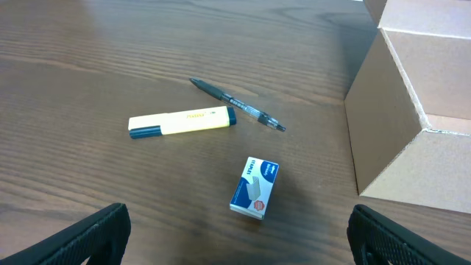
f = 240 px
- How deep is the pen near x=263, y=118 relative to the fingertips, in the gripper's pointing direction?
- Around 18.7 cm to go.
- I need to center on the yellow highlighter near x=164, y=124. Shift left or right?
- I'm going with left.
- Is the dark blue cap near x=148, y=132 left or right of the robot hand?
- Left, no doubt.
- The gripper needs to line up with the pen near x=263, y=118; what side-to-side move does that take?
- For the pen near x=263, y=118: 3.1 cm to the right.
- The yellow highlighter near x=164, y=124 — how far ahead of the fingertips along the approach axis?
- The yellow highlighter near x=164, y=124 is 16.5 cm ahead.
- After going 33 cm forward, am I still short of the dark blue cap near x=148, y=132?
- Nope
